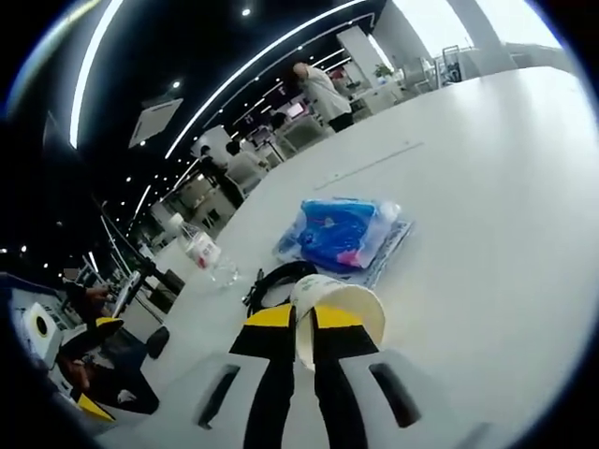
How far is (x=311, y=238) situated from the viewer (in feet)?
0.922

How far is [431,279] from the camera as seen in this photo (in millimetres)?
151

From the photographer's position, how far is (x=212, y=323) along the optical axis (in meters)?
0.301

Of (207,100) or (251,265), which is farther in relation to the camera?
(207,100)

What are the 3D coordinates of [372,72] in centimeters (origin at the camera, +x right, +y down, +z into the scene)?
(183.0, -385.6, 383.6)

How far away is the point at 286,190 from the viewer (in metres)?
0.639

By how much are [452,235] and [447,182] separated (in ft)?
0.334

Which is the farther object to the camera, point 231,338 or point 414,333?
point 231,338

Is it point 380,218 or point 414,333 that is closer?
point 414,333

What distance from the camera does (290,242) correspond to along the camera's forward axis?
331mm

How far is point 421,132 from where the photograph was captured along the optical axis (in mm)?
392

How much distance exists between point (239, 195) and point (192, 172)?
2.646m

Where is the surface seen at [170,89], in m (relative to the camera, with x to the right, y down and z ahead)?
(-2.214, -2.211, 2.213)

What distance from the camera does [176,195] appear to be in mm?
4786

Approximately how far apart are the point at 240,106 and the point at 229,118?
47.3cm

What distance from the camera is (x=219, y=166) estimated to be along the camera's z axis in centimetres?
316.6

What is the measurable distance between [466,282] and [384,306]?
0.083 meters

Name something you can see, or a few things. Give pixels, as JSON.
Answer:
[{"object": "white paper cup", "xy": [360, 304]}]
